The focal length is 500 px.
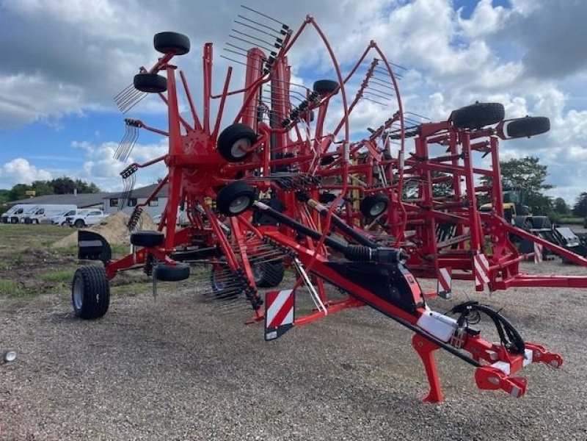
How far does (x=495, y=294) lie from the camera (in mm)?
8828

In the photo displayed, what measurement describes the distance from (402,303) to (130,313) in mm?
4322

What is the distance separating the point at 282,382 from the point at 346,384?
0.55m

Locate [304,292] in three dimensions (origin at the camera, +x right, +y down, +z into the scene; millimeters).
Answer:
(185, 1256, 8773)

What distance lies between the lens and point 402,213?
22.1ft

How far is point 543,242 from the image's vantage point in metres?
6.54

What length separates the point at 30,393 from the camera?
13.3 ft

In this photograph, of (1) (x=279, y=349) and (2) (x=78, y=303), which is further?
(2) (x=78, y=303)

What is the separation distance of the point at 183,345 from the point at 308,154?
8.18 ft

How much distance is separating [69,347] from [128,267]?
161 centimetres

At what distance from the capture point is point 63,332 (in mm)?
5938

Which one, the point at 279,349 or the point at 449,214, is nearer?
the point at 279,349

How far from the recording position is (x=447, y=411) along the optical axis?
3.71m

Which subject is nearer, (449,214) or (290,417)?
(290,417)

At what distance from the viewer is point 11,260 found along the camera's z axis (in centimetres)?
1342

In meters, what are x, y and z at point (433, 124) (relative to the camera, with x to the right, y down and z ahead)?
(1.99, -1.37, 7.20)

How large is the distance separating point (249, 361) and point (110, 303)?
368 centimetres

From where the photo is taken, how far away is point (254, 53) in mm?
6262

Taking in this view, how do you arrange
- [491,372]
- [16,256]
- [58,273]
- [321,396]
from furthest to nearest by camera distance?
[16,256] > [58,273] > [321,396] > [491,372]

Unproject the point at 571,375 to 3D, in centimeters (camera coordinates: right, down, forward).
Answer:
(251, 139, 455)

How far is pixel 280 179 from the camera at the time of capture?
4.90 metres

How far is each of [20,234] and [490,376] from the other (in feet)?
95.6

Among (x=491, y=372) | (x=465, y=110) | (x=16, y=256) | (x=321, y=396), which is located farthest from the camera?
(x=16, y=256)
